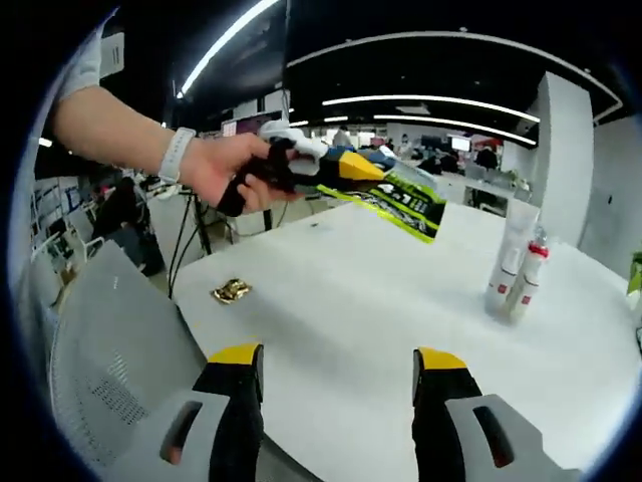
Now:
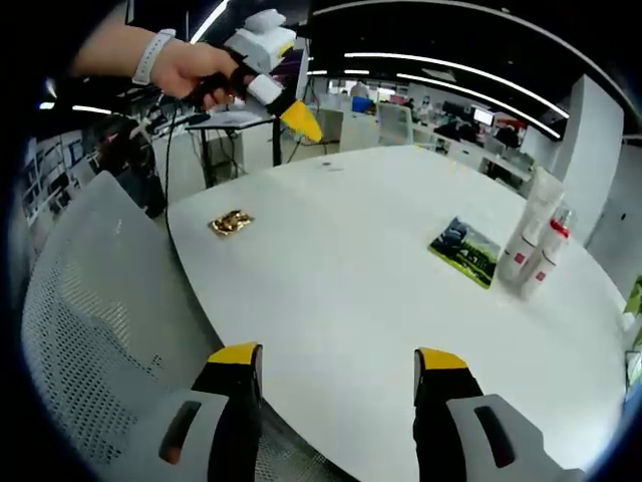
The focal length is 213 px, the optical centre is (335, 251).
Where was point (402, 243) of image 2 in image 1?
[391, 296]
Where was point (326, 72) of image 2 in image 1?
[307, 122]
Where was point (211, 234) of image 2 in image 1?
[214, 303]
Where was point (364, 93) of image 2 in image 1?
[346, 141]
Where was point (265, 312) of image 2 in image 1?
[272, 373]
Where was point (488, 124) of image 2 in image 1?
[466, 150]
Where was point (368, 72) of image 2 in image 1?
[347, 118]
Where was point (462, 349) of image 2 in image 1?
hidden
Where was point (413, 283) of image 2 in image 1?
[404, 333]
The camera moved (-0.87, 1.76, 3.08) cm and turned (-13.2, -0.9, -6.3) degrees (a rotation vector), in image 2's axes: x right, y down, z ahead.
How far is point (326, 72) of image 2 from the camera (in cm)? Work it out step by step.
Same point in image 1: (307, 122)
Lens distortion: too large to triangulate
Depth by eye ≈ 417.0 cm
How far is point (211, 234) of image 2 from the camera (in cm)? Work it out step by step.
Same point in image 1: (214, 303)
Lens distortion: too large to triangulate
Depth by eye ≈ 28.0 cm
